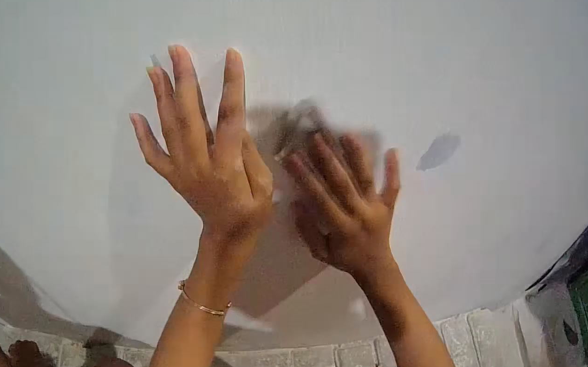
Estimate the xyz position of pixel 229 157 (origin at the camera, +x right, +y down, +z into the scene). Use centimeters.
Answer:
(-4.3, -1.8, 18.9)

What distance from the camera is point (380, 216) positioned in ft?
0.882

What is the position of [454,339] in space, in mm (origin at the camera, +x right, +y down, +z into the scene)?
(480, 425, 634)

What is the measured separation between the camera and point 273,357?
59.5 centimetres

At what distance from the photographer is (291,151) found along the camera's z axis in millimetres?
231

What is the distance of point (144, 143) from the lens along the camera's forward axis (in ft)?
0.647

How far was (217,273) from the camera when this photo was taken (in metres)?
0.236

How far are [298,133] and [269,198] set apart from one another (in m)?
0.056

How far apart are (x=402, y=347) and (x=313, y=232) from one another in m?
0.177

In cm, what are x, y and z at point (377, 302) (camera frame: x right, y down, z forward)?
(9.5, 12.7, 28.3)

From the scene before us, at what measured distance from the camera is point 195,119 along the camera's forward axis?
17.9 centimetres

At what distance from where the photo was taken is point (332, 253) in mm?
276

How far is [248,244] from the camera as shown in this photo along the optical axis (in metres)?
0.241

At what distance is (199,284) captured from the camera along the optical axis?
0.792ft
